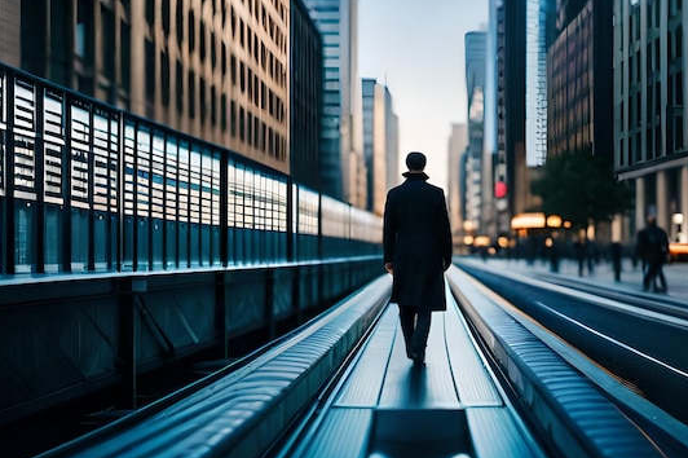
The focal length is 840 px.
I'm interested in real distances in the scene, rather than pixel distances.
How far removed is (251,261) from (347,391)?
28.5ft

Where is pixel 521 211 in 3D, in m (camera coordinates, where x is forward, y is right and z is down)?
(73.00, 15.53, -1.53)

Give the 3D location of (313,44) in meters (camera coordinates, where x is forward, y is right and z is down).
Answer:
(52.41, -1.90, -11.55)

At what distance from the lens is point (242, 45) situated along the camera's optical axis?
25096 mm

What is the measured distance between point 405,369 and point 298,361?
1129 millimetres

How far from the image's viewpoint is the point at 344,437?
5.37 meters

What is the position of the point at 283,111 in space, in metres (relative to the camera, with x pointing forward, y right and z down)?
(28.10, -2.02, -3.93)

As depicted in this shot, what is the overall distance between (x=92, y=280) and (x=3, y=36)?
646 centimetres

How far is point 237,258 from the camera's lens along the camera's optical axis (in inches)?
570

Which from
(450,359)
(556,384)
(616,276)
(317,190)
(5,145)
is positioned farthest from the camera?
(616,276)

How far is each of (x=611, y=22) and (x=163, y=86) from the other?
49.1 ft

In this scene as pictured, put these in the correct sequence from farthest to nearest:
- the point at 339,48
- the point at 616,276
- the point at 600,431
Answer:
1. the point at 339,48
2. the point at 616,276
3. the point at 600,431

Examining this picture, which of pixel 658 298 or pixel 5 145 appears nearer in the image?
pixel 5 145

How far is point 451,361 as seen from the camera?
336 inches

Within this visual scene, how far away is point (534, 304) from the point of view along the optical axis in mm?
19526

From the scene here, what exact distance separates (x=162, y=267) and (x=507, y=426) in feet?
21.1

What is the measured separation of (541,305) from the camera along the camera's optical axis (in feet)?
62.2

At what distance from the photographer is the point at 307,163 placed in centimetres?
4178

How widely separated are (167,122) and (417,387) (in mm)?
13540

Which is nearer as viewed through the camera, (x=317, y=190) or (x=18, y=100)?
(x=18, y=100)

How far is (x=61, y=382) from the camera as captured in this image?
6.90 meters

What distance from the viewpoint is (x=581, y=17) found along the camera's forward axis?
23.1 meters

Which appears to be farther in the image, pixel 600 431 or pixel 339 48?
pixel 339 48
